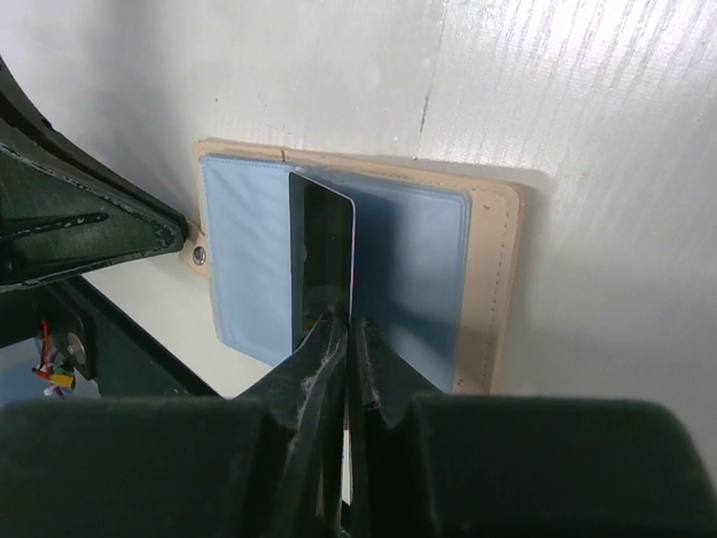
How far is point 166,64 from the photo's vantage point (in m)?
0.216

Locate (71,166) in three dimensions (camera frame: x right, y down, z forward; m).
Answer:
(-0.127, -0.045, 0.196)

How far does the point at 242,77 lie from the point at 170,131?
6.4 cm

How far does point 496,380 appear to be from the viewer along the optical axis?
0.153 meters

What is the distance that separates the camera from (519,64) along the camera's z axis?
124 millimetres

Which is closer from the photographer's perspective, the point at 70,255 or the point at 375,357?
the point at 375,357

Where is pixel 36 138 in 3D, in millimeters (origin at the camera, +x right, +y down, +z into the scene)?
(-146, -59, 201)

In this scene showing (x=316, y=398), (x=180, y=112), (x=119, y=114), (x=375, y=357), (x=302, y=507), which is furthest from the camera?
(x=119, y=114)

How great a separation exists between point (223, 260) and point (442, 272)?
0.363 ft

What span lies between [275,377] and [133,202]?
157mm

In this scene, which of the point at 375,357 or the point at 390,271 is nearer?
the point at 375,357

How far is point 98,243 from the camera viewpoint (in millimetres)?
209

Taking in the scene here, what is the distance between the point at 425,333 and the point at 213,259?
11.1 cm

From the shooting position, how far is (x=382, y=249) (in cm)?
16.2

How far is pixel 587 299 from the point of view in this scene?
0.130 metres

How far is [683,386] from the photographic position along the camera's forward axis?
0.398 feet

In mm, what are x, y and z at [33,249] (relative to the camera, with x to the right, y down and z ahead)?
(-145, -9, 199)

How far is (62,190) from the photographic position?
0.641 ft

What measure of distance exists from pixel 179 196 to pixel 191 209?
11mm

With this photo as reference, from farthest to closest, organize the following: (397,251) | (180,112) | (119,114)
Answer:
1. (119,114)
2. (180,112)
3. (397,251)

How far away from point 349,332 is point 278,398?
2.14 inches

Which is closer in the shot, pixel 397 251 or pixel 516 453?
pixel 516 453

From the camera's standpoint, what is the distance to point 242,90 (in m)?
0.190
